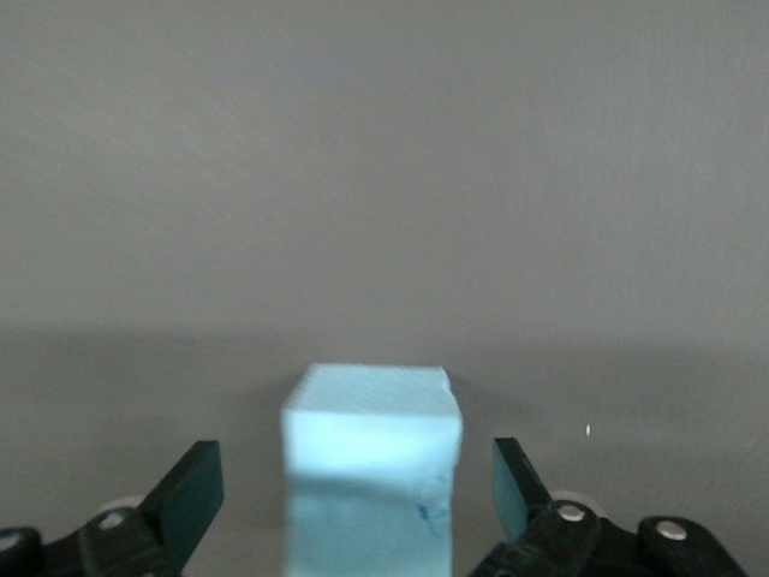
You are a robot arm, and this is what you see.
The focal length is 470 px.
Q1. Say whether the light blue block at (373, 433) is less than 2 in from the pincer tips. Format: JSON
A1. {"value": true}

